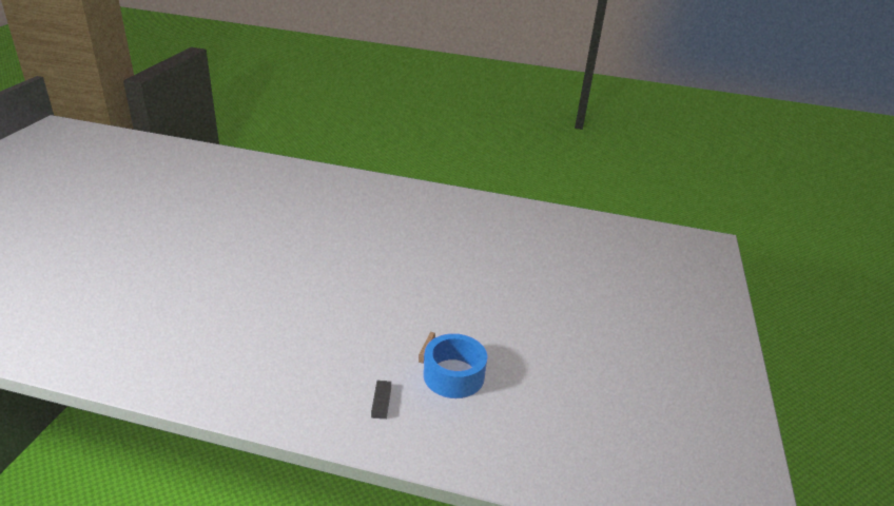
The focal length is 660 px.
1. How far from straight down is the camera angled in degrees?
56
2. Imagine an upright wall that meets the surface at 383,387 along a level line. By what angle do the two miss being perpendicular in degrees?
0
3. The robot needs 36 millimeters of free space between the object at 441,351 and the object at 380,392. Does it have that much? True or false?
True.
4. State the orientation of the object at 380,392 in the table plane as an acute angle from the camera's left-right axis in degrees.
88
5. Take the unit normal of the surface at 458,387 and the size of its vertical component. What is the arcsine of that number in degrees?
0
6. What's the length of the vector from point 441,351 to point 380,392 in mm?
130
